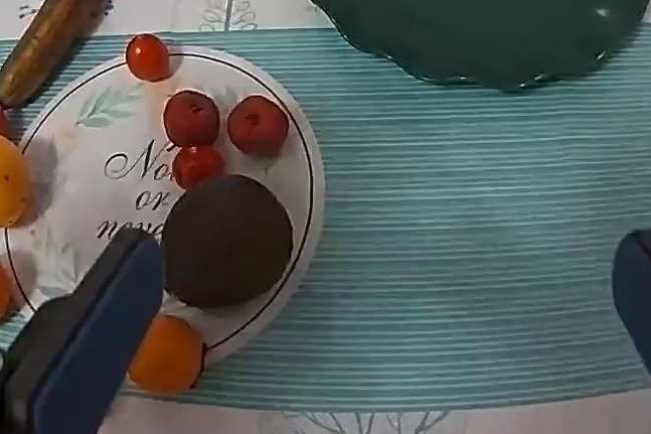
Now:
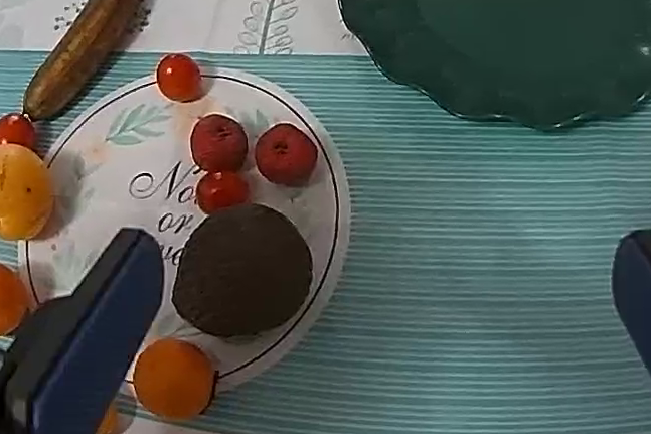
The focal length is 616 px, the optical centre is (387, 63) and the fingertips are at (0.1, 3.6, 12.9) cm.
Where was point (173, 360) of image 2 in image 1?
[162, 337]
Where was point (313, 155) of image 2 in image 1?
[284, 125]
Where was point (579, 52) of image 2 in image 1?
[537, 16]
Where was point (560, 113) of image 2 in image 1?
[522, 74]
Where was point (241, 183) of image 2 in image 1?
[217, 156]
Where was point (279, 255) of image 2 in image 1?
[259, 226]
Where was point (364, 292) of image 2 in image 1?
[343, 256]
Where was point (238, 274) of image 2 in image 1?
[220, 247]
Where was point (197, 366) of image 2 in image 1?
[186, 340]
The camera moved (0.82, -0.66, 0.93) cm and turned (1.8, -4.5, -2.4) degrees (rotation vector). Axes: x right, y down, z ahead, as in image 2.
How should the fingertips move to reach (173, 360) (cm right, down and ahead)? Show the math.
Match in image 1: (162, 337)
Lens distortion: large, but it has little effect on this depth
Without the rotation = (162, 337) rotated by (-1.8, 4.5, 2.4) degrees = (201, 344)
Shift in x = 201 − 173 = 28 px
Pixels from centre = 201 − 387 = -186 px
Depth = (focal length × move right − pixels from centre × move ahead) ÷ shift = (616 × 0.82 − (-186) × 0.93) ÷ 28 = (505.12 − (-172.98)) ÷ 28 = 678.1 ÷ 28 = 24.2 cm
Right of the camera ≈ -9.6 cm
Down from the camera ≈ 13.3 cm
From the fingertips = (right, down, depth) − fingertips = (-9.6, 13.3, 24.2) − (0.1, 3.6, 12.9) = (-9.7, 9.7, 11.3) cm
If I closed now, would that point be between the fingertips? no
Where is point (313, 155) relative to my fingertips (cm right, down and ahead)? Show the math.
Match in image 1: (284, 125)
Lens distortion: small
Without the rotation = (284, 125) rotated by (-1.8, 4.5, 2.4) degrees = (330, 141)
Shift in x = 330 − 313 = 17 px
Pixels from centre = 330 − 387 = -57 px
Depth = (focal length × move right − pixels from centre × move ahead) ÷ shift = (616 × 0.82 − (-57) × 0.93) ÷ 17 = (505.12 − (-53.01)) ÷ 17 = 558.13 ÷ 17 = 32.8 cm
Right of the camera = (x − centre x) × depth ÷ focal length = (313 − 387) × 32.8 ÷ 616 = -3.9 cm
Down from the camera = (y − centre y) × depth ÷ focal length = (155 − 63) × 32.8 ÷ 616 = 4.9 cm
From the fingertips = (right, down, depth) − fingertips = (-3.9, 4.9, 32.8) − (0.1, 3.6, 12.9) = (-4.0, 1.3, 19.9) cm
If I closed now, would that point be between the fingertips? no
